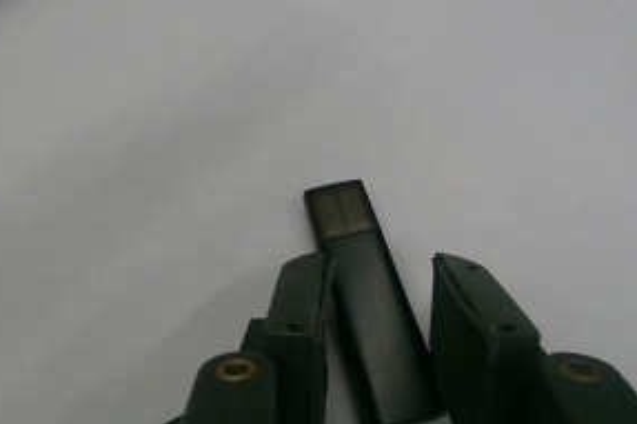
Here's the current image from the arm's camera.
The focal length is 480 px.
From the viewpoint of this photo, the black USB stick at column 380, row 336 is 9.3 cm away.
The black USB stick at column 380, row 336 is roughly 1.4 cm across.
